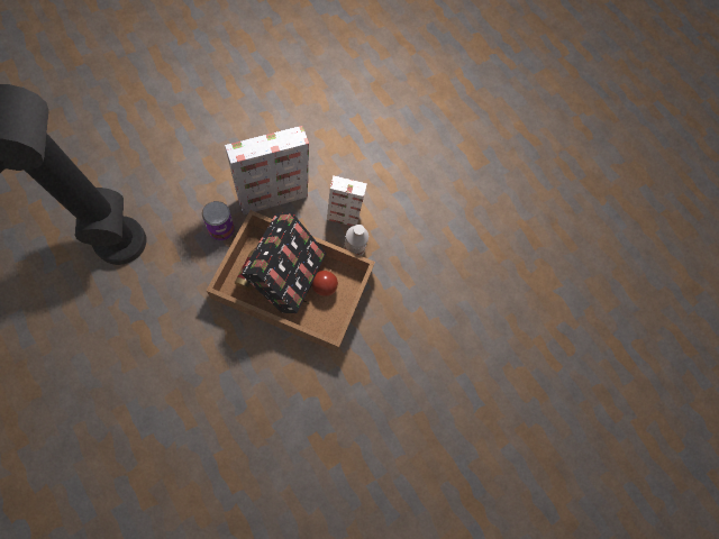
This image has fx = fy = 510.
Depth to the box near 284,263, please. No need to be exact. 1.3 m.
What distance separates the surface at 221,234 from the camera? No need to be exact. 1.4 m.
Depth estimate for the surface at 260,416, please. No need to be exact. 1.3 m.
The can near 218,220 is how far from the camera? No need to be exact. 1.4 m.
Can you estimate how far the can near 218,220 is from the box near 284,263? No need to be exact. 0.2 m.
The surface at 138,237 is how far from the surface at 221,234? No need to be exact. 0.2 m.
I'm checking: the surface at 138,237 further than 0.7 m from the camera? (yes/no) Yes.
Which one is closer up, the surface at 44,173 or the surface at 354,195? The surface at 44,173.
